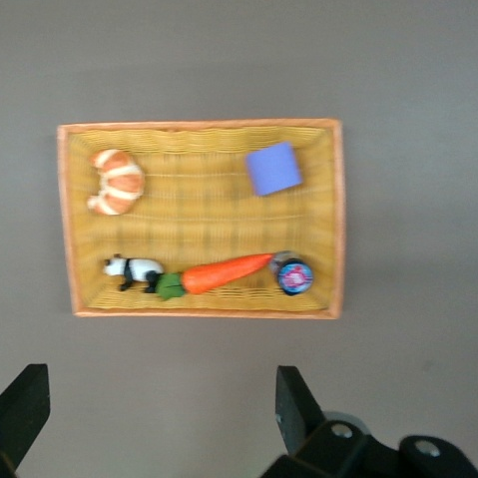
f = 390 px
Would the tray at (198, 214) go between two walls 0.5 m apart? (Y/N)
Y

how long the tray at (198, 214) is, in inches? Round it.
16

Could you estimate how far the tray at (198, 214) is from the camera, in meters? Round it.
0.61

